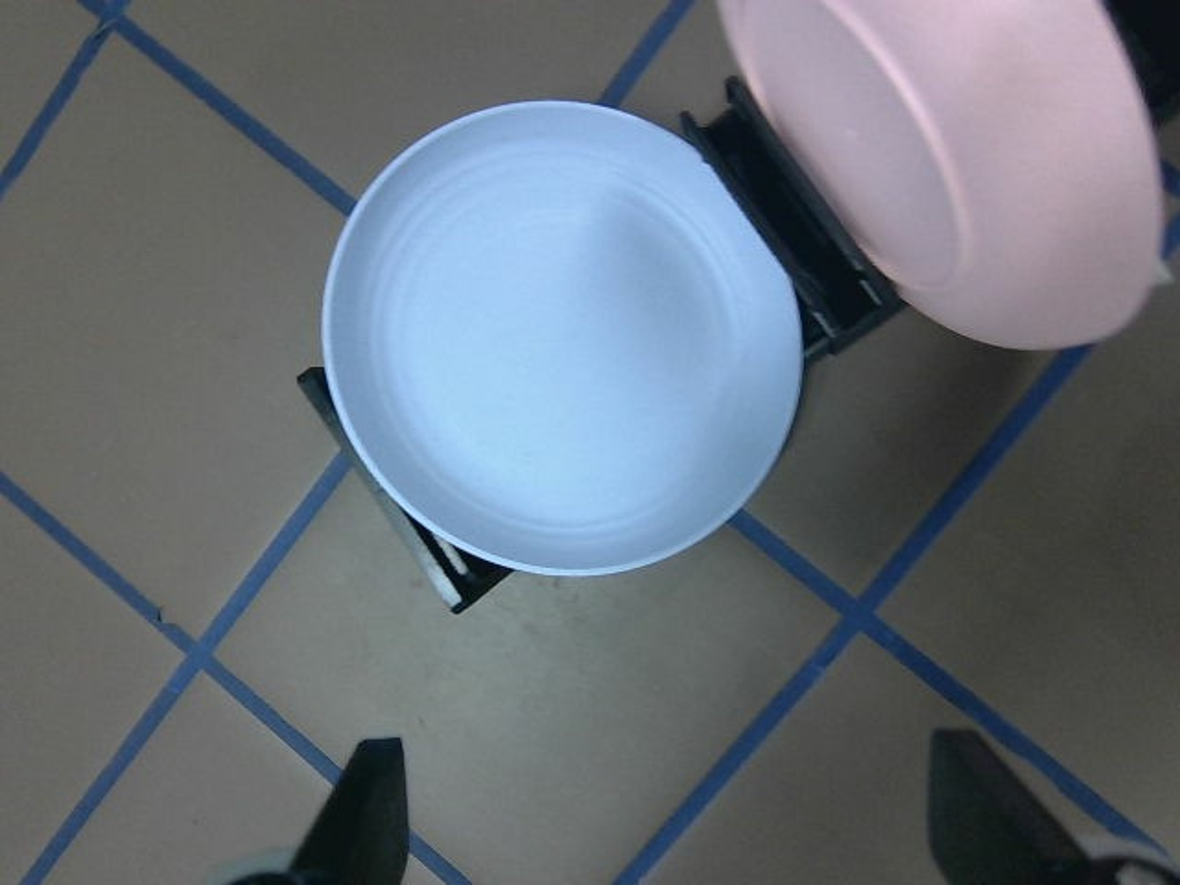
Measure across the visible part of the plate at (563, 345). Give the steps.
True size ~ 19.8 cm
Edges: (415, 144), (696, 539)
Size in pixels = sqrt((696 - 415)**2 + (539 - 144)**2) = 485 px
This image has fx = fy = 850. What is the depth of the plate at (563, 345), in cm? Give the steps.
Depth = focal length * true size / size in pixels = 850 * 19.8 / 485 = 34.7 cm
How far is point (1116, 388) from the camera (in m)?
0.385
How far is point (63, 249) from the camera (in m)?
0.448
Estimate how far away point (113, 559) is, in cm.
45.4
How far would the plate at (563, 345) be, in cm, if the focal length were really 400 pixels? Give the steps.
Depth = focal length * true size / size in pixels = 400 * 19.8 / 485 = 16.3 cm
